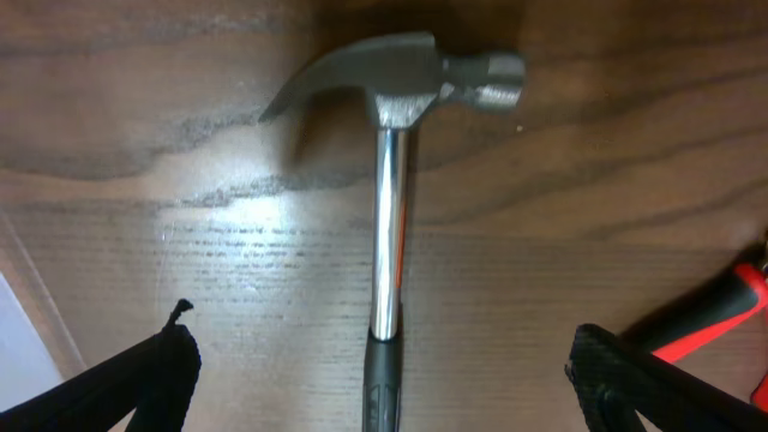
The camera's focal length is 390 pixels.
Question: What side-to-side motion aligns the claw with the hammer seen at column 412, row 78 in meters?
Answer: 0.008 to the right

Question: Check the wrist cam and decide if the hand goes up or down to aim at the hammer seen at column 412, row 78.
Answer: up

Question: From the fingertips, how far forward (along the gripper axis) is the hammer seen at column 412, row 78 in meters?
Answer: 0.027

